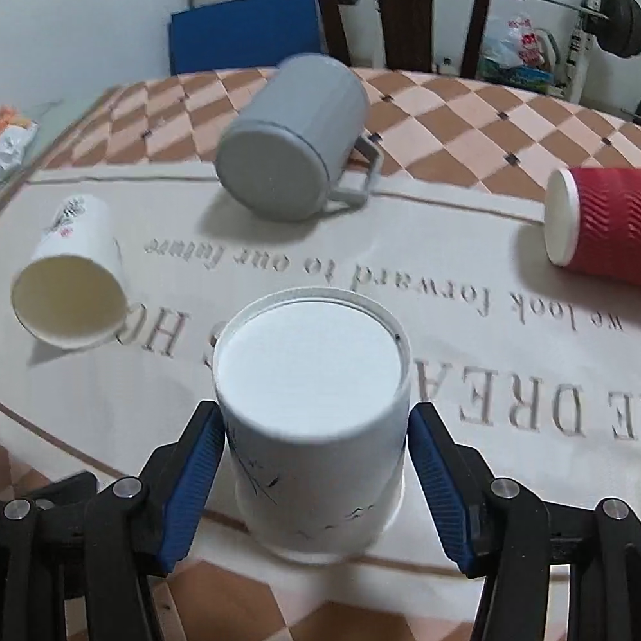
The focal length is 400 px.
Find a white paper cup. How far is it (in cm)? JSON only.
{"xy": [310, 370], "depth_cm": 10.0}
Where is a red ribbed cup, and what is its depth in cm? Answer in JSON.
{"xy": [624, 224], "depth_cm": 14.7}
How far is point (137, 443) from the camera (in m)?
0.18
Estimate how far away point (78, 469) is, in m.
0.17
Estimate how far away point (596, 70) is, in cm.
145.0
